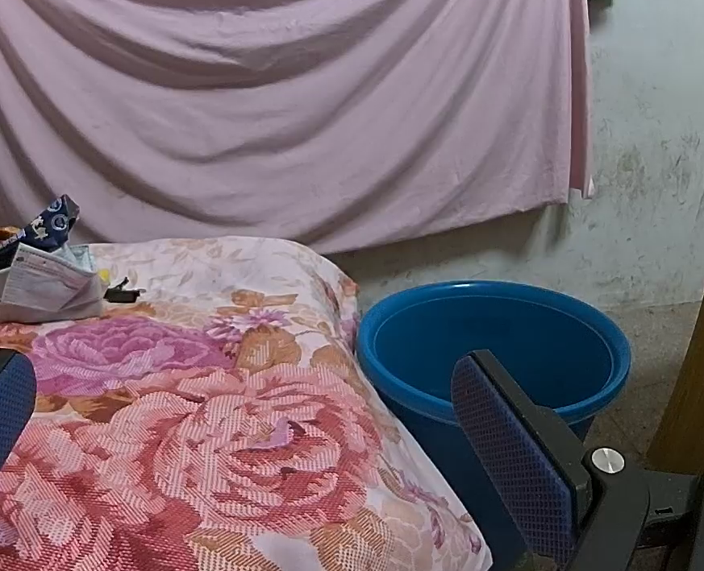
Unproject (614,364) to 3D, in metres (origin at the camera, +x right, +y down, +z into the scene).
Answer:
(0.242, 0.078, 0.404)

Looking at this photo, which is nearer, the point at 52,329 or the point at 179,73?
the point at 52,329

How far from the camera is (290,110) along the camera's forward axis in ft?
3.876

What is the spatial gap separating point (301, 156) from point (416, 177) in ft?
0.994

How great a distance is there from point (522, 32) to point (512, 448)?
1.342 m

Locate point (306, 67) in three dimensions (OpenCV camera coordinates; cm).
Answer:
(-10.1, -54.4, 115.6)

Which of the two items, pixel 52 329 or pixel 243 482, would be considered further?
pixel 52 329

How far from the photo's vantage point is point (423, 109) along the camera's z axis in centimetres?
120.2

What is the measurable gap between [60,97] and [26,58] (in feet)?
0.507

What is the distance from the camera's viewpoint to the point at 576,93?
1.206 m

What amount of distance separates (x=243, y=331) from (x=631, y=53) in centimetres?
153.5

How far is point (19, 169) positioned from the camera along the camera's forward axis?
1.076 metres

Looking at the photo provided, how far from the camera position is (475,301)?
563mm

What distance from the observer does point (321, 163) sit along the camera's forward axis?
1.223 metres

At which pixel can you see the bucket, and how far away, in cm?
[537, 340], 53.9 cm

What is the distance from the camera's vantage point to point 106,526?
0.492ft

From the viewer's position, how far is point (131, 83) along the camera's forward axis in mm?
1099

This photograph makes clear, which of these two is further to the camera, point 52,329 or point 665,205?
point 665,205
